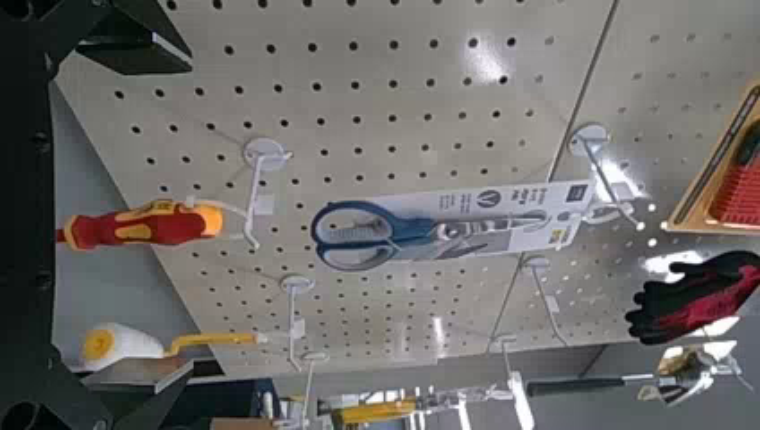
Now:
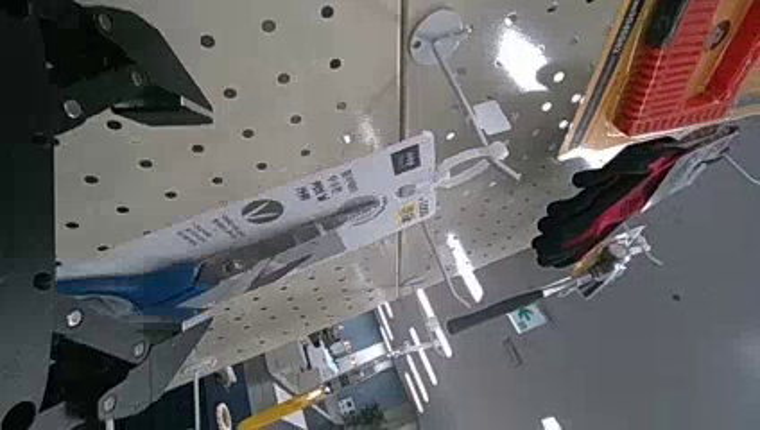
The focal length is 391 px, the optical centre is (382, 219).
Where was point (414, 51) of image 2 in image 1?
[572, 145]
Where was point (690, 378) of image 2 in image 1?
out of view
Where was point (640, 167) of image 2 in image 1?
[733, 268]
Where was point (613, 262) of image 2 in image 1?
[700, 370]
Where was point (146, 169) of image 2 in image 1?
[389, 180]
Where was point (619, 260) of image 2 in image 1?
[706, 368]
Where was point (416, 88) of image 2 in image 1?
[564, 170]
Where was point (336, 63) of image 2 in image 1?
[522, 143]
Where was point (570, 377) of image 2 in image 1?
out of view
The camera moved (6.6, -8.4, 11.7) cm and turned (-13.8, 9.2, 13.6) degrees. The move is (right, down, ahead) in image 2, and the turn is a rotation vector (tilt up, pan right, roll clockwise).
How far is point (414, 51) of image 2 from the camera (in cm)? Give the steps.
Match in image 1: (572, 145)
Lens distortion: small
With the camera's turn undone = (572, 145) rotated by (13.8, -9.2, -13.6) degrees = (479, 11)
Parallax in x = 479 − 414 = 65 px
Pixels from centre = 479 − 382 = 97 px
Depth = (focal length × move right − pixels from centre × move ahead) / parallax = (391 × 6.6 − 97 × 11.7) / 65 = (2580.6 − 1134.9) / 65 = 1445.7 / 65 = 22.2 cm
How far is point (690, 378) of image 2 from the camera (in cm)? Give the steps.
Match in image 1: out of view, so can't triangulate
Depth by eye ≈ 165.1 cm
